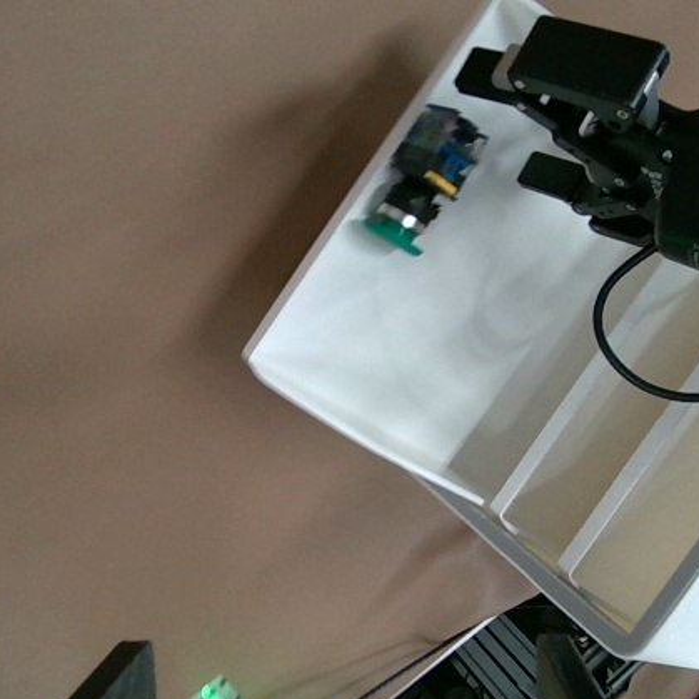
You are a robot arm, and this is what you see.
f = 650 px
* **TCP delta to the drawer at [402, 334]:** 2 cm right, 9 cm up, 28 cm forward
* **range to the button at [417, 167] from gripper tips:** 25 cm
